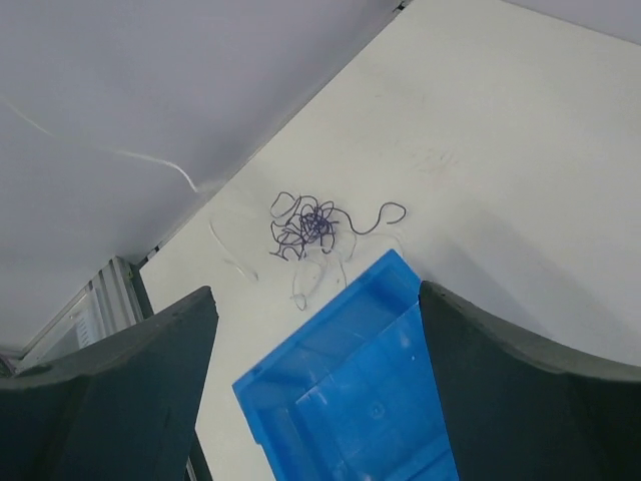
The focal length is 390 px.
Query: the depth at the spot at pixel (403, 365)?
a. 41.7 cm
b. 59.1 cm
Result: a
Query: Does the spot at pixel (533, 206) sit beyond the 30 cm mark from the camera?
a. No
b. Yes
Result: b
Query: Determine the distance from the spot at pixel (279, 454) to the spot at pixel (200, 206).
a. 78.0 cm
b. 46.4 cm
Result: b
